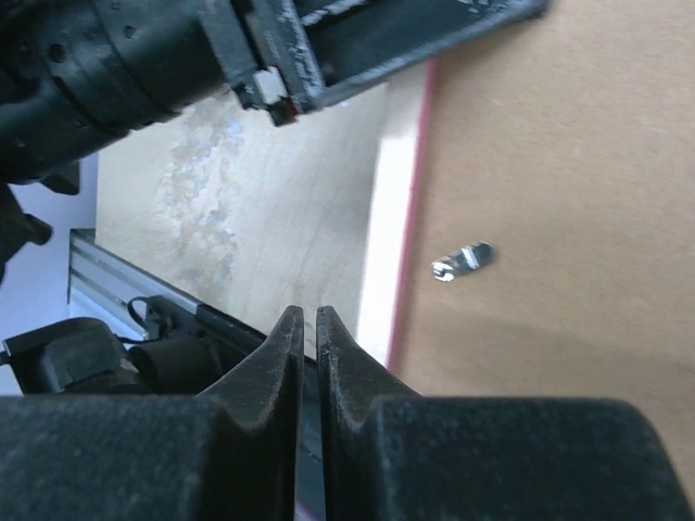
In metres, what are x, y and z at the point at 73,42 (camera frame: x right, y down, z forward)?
(-0.090, -0.071, 0.148)

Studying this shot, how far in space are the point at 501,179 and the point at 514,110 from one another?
2.3 cm

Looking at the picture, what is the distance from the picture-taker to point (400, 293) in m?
0.189

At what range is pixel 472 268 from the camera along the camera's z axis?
6.82 inches

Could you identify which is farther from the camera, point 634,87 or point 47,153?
point 47,153

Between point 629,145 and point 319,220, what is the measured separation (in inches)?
7.85

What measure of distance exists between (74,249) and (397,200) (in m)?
0.521

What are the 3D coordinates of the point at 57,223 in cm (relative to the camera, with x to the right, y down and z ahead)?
(-35.2, -4.6, 54.6)

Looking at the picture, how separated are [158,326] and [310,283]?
17.8 centimetres

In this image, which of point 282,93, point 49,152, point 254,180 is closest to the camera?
point 282,93

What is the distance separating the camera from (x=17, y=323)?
53.4cm

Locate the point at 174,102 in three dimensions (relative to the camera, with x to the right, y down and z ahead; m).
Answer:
(-0.064, -0.058, 0.169)

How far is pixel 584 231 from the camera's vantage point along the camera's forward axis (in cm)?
15.7

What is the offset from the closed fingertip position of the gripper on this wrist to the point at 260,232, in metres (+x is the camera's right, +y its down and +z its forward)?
(-0.055, -0.039, 0.206)

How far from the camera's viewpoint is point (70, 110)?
0.158 metres

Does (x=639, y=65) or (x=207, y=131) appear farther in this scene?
(x=207, y=131)

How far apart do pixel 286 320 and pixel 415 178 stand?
82 mm

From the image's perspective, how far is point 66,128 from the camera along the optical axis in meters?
0.163

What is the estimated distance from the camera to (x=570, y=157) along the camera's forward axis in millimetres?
156

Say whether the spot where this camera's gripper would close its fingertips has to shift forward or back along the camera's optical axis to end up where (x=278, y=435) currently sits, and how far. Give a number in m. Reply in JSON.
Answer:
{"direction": "back", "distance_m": 0.084}

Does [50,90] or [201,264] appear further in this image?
[201,264]

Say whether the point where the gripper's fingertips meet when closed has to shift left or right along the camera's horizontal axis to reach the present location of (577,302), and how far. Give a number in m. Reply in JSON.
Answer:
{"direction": "right", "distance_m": 0.088}

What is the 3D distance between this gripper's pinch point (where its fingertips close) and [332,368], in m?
0.055

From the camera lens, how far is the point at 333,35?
0.148m

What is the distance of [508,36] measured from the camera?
0.161 m

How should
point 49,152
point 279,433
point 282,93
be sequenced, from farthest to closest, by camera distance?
1. point 49,152
2. point 282,93
3. point 279,433

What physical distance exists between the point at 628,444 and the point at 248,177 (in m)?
0.348
